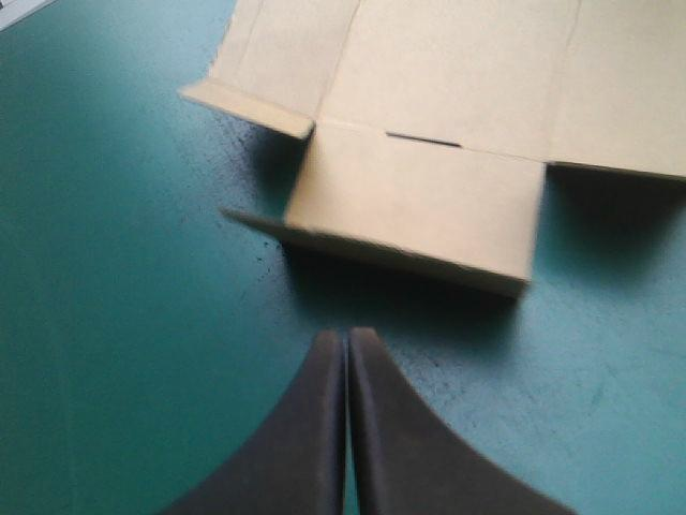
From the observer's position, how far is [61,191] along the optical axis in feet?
1.538

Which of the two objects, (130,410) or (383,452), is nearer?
(383,452)

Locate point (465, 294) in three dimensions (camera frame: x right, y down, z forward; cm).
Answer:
(8.4, 4.2, 35.1)

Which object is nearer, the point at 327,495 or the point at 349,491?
the point at 327,495

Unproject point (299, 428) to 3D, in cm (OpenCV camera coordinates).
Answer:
(-0.6, 2.9, 7.8)

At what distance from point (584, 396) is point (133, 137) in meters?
0.411

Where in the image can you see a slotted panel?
(419,200)

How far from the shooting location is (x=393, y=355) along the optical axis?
1.121 feet

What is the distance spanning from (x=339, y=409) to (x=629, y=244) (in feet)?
1.036

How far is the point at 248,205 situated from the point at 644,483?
312 mm

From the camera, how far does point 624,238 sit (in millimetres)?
346

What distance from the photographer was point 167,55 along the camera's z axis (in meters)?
0.525

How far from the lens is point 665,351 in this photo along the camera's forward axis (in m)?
0.311

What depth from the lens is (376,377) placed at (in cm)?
9.3

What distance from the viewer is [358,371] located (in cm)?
9.6

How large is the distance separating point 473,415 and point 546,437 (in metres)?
0.041

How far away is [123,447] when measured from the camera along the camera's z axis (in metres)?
0.350
